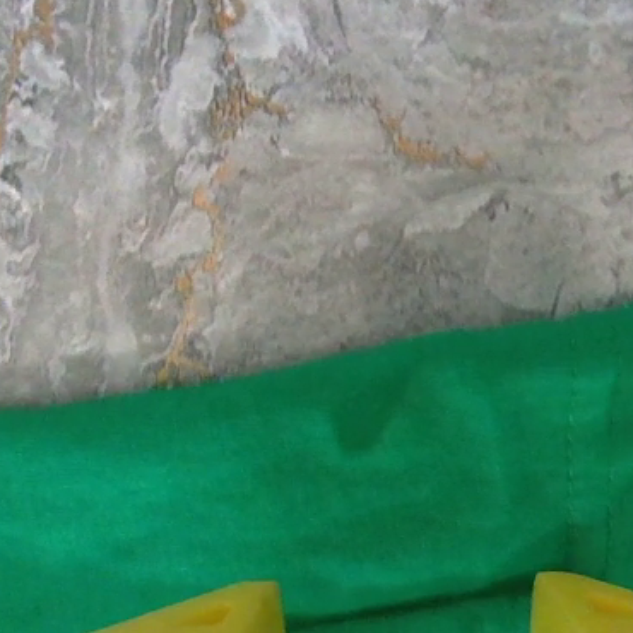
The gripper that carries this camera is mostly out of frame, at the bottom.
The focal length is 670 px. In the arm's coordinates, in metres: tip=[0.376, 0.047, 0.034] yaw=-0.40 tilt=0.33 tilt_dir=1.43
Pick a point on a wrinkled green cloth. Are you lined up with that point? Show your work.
Wrinkled green cloth: pixel (404, 479)
Spot straight below the gripper: (415, 564)
Error right in the picture ≈ -0.002 m
Error up in the picture ≈ 0.014 m
Picture right, in the arm's axes = (cos(yaw), sin(yaw)) = (cos(-0.40), sin(-0.40)) = (0.921, -0.389)
Picture up, in the arm's axes = (-sin(yaw), cos(yaw)) = (0.389, 0.921)
Move = error right * picture right + error up * picture up = -0.002 * (0.921, -0.389) + 0.014 * (0.389, 0.921) = (0.004, 0.014) m
Goal = tip + move = (0.376, 0.047) + (0.004, 0.014) = (0.380, 0.061) m
Distance to move = sqrt(0.004^2 + 0.014^2) = 0.015 m
Lined up (within 0.02 m)? 0.015 < 0.02, so yes
